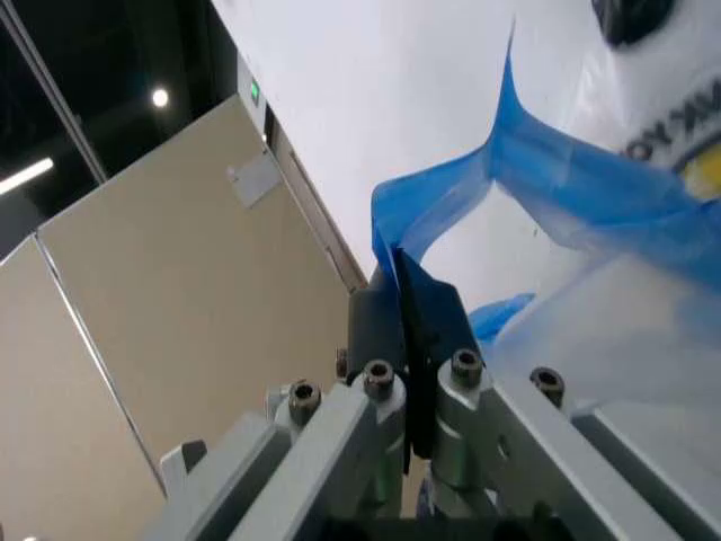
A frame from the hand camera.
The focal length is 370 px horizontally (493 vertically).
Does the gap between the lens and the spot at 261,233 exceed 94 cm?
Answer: Yes.
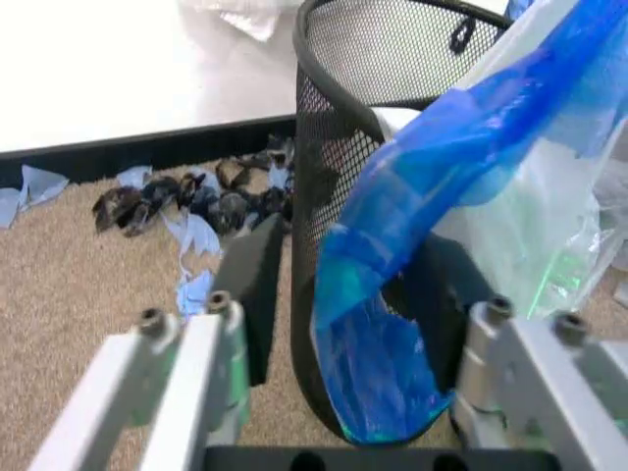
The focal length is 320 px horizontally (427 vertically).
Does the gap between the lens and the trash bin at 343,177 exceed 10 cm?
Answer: Yes.
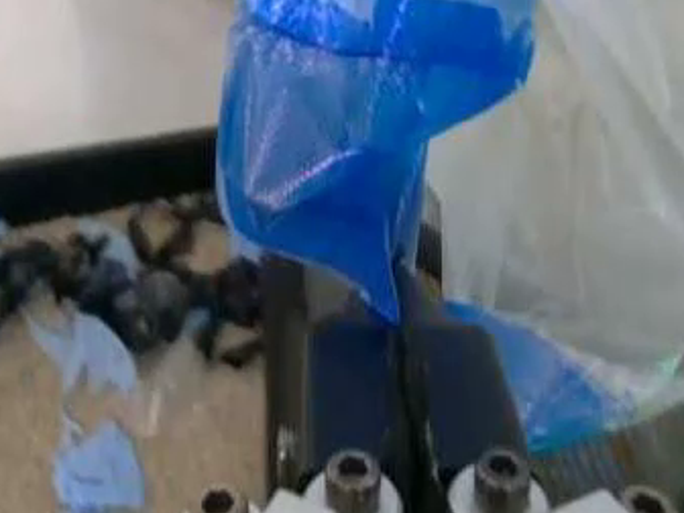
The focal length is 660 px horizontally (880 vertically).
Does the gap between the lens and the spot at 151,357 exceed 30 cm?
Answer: Yes.
